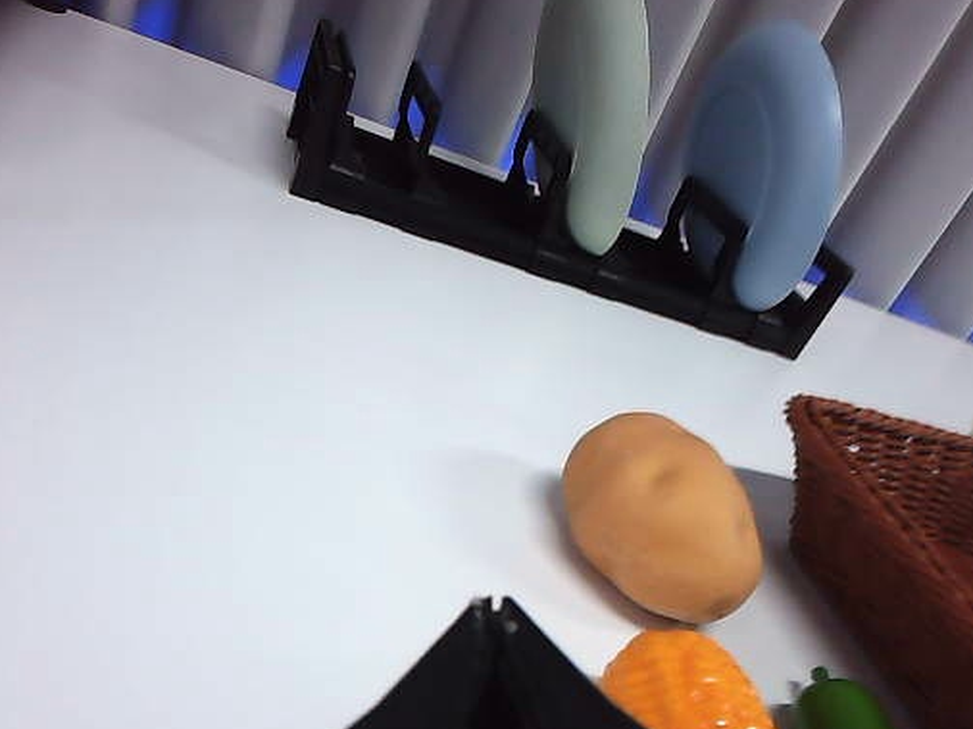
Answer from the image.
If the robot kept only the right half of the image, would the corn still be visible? yes
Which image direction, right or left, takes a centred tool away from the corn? left
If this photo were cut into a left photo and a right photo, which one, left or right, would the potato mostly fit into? right
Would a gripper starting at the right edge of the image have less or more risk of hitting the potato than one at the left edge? more
